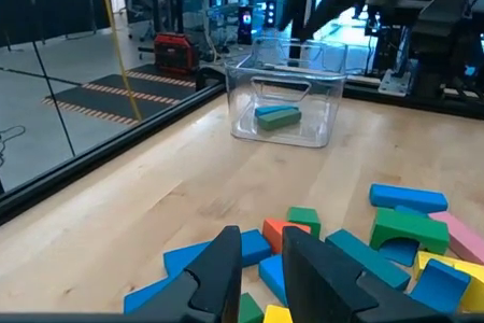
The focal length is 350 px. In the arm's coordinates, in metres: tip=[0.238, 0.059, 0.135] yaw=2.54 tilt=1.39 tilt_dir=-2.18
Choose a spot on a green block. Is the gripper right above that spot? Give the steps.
Green block: at (396, 224)
Spot straight below the gripper: below the picture
Offset right in the picture ≈ 0.145 m
Offset up in the picture ≈ 0.164 m
Picture right, in the arm's axes = (cos(yaw), sin(yaw)) = (cos(2.54), sin(2.54)) = (-0.824, 0.566)
Picture up, in the arm's axes = (-sin(yaw), cos(yaw)) = (-0.566, -0.824)
Move = offset right · picture right + offset up · picture up = 0.145 · (-0.824, 0.566) + 0.164 · (-0.566, -0.824) = (-0.212, -0.053) m
New position = tip + move = (0.238, 0.059) + (-0.212, -0.053) = (0.026, 0.006) m
Distance to move = √((-0.212)² + (-0.053)²) = 0.219 m
Lined up (within 0.02 m)? 0.219 ≥ 0.02, so no
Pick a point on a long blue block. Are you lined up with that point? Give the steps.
Long blue block: at (343, 240)
Spot straight below the gripper: below the picture
Offset right in the picture ≈ 0.099 m
Offset up in the picture ≈ 0.159 m
Picture right, in the arm's axes = (cos(yaw), sin(yaw)) = (cos(2.54), sin(2.54)) = (-0.824, 0.566)
Picture up, in the arm's axes = (-sin(yaw), cos(yaw)) = (-0.566, -0.824)
Move = offset right · picture right + offset up · picture up = 0.099 · (-0.824, 0.566) + 0.159 · (-0.566, -0.824) = (-0.172, -0.075) m
New position = tip + move = (0.238, 0.059) + (-0.172, -0.075) = (0.066, -0.016) m
Distance to move = √((-0.172)² + (-0.075)²) = 0.188 m
Lined up (within 0.02 m)? 0.188 ≥ 0.02, so no
